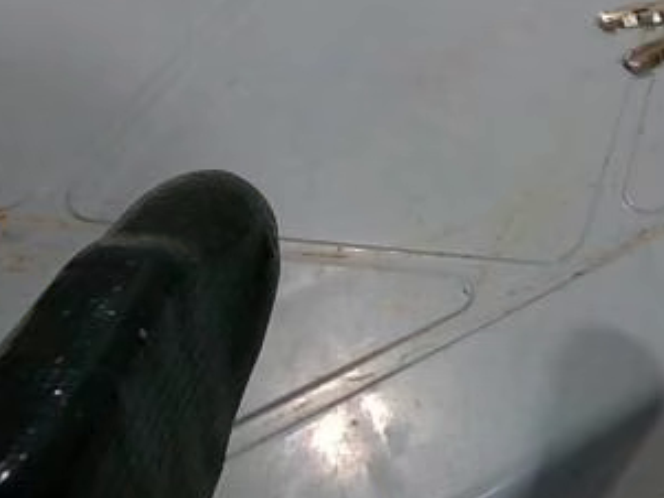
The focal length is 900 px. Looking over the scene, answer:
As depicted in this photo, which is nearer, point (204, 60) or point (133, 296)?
point (133, 296)

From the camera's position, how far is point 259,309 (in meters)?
0.100

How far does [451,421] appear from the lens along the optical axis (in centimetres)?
14.3

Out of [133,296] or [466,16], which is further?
[466,16]

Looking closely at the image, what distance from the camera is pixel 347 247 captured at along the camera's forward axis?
17.3cm

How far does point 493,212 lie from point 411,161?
2.3cm

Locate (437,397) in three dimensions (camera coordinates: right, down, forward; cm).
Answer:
(1.7, 2.4, 14.6)

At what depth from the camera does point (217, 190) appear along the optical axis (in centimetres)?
9.7

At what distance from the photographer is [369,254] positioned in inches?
6.73

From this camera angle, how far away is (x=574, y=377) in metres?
0.145

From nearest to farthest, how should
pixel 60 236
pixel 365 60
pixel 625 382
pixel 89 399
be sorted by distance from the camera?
pixel 89 399
pixel 625 382
pixel 60 236
pixel 365 60

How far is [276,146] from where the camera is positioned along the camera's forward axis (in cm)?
19.8

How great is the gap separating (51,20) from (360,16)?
0.082 metres

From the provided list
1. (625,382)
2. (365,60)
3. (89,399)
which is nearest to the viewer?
(89,399)

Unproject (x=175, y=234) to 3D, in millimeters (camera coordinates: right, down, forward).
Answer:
(-14, -2, 86)

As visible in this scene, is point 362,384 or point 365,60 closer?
point 362,384

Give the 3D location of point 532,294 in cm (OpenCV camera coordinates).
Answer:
(3.6, 0.8, 15.9)

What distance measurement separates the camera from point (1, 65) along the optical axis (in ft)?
0.770

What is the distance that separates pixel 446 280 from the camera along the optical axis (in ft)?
0.538

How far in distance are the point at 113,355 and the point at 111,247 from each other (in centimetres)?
1.3

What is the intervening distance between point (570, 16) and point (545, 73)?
0.088ft

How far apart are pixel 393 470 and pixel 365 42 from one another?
0.120 m

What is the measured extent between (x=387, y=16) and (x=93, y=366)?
0.593 feet
